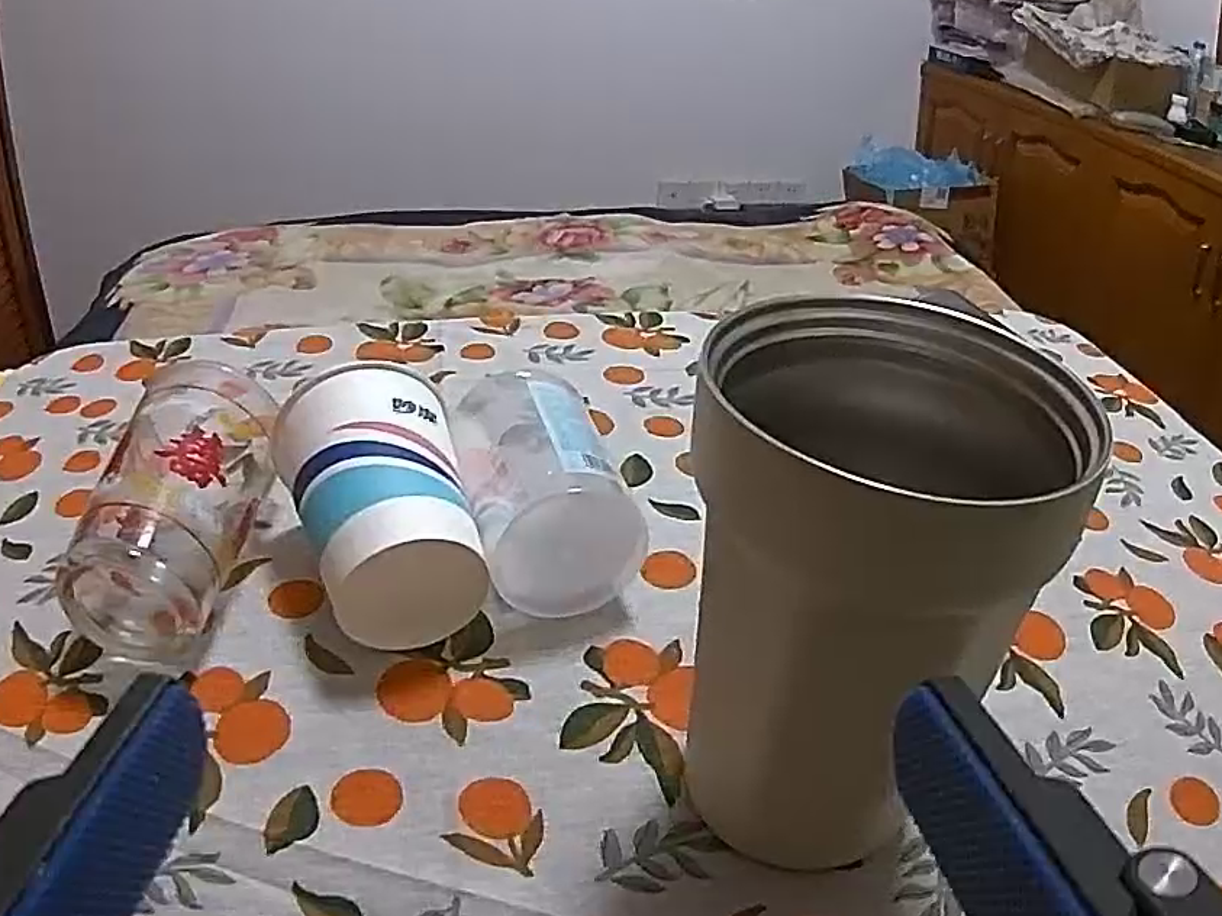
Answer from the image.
Prompt: If the cup at (361,445) is struck on the side facing toward the large cream tumbler at (893,425), which way does it get knocked from the camera's view, right or left?
Response: left

Prompt: With the photo rotated by two full turns, is the large cream tumbler at (893,425) to the left or right of the cup at (361,445)?
Response: right

